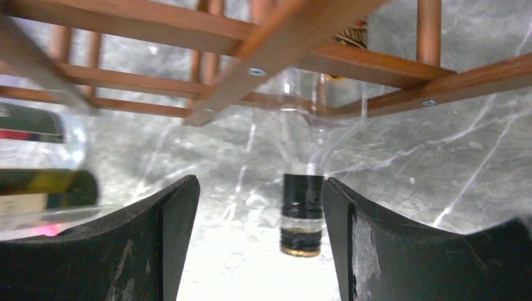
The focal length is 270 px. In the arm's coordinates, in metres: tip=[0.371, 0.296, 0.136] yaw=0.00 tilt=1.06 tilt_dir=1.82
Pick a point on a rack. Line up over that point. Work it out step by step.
Rack: pixel (272, 43)
Spot straight below the gripper: (285, 183)
Error right in the picture ≈ 0.030 m (as if seen from straight overhead; perspective puts the point's pixel left of the landing spot)
Error up in the picture ≈ 0.048 m
Picture right, in the arm's axes = (cos(yaw), sin(yaw)) = (cos(0.00), sin(0.00)) = (1.000, 0.000)
Picture up, in the arm's axes = (-sin(yaw), cos(yaw)) = (0.000, 1.000)
Move = error right × picture right + error up × picture up = 0.030 × (1.000, 0.000) + 0.048 × (0.000, 1.000) = (0.030, 0.048) m
Target = tip + move = (0.371, 0.296) + (0.030, 0.048) = (0.401, 0.344) m
Distance to move = √(0.030² + 0.048²) = 0.057 m
Lined up to begin with (within 0.02 m)? 0.057 ≥ 0.02, so no
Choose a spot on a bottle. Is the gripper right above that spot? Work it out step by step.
Bottle: pixel (41, 192)
Spot straight below the gripper: (285, 183)
Error right in the picture ≈ -0.320 m
Error up in the picture ≈ -0.011 m
Picture right, in the arm's axes = (cos(yaw), sin(yaw)) = (cos(0.00), sin(0.00)) = (1.000, 0.000)
Picture up, in the arm's axes = (-sin(yaw), cos(yaw)) = (0.000, 1.000)
Move = error right × picture right + error up × picture up = -0.320 × (1.000, 0.000) + (-0.011) × (0.000, 1.000) = (-0.320, -0.011) m
Target = tip + move = (0.371, 0.296) + (-0.320, -0.011) = (0.051, 0.285) m
Distance to move = √((-0.320)² + (-0.011)²) = 0.320 m
Lined up (within 0.02 m)? 0.320 ≥ 0.02, so no
